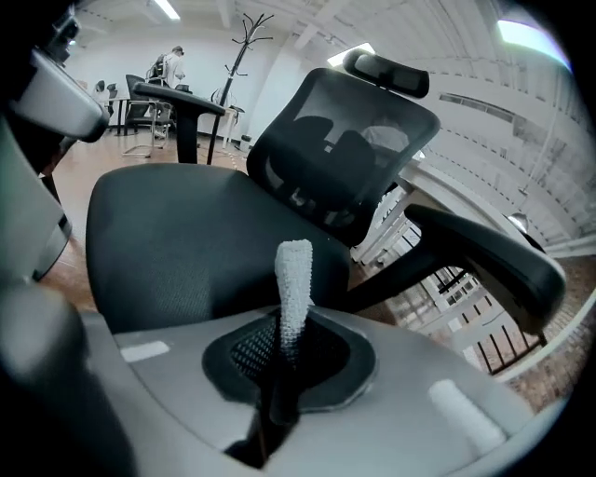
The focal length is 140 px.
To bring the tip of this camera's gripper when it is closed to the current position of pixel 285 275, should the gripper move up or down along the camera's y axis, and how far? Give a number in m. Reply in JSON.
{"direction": "up", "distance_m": 0.026}

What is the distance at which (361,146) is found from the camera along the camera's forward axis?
1.140ft

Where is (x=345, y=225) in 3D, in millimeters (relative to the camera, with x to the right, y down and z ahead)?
(148, -25, 395)

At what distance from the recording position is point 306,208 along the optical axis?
435 mm

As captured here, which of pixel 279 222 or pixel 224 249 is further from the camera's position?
pixel 279 222

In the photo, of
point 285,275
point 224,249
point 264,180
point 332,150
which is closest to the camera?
point 285,275

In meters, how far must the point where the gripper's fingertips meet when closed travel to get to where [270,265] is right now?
0.092

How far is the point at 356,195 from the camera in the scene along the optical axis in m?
0.364

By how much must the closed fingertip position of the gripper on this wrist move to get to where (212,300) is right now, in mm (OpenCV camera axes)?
(-73, 12, 12)

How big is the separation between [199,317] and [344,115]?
1.896 ft

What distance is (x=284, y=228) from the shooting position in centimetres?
30.5

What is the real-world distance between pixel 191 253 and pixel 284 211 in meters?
0.288

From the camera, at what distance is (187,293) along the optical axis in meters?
0.110

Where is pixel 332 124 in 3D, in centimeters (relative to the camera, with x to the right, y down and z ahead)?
(11.9, -34.7, 36.8)

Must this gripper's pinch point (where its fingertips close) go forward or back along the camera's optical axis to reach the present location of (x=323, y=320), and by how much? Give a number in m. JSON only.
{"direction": "back", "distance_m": 0.033}

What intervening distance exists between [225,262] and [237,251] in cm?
2.9

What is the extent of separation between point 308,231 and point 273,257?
16.5cm

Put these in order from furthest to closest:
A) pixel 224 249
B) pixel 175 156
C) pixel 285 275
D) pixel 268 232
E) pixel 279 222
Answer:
pixel 175 156 → pixel 279 222 → pixel 268 232 → pixel 224 249 → pixel 285 275

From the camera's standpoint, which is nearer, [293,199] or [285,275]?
[285,275]

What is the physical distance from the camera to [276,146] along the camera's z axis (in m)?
0.419

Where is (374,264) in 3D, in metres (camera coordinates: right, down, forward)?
(0.802, 0.297, 1.287)

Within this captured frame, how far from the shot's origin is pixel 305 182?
41.5cm

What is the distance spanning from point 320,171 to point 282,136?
181 mm

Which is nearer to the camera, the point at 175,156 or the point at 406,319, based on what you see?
the point at 406,319

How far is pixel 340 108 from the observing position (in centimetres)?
35.9

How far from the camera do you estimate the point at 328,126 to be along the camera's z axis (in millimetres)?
372

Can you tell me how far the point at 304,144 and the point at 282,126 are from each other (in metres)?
0.110
